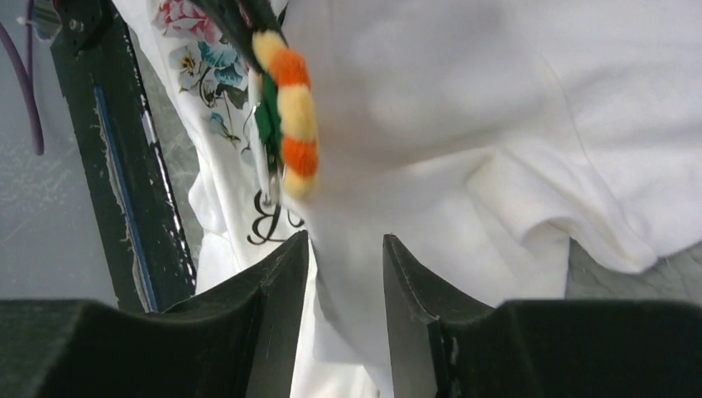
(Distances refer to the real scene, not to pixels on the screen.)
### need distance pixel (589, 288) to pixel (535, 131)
7.4cm.

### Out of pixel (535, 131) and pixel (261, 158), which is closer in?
Pixel (261, 158).

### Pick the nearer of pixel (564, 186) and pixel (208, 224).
Pixel (564, 186).

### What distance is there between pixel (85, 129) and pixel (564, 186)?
43.1cm.

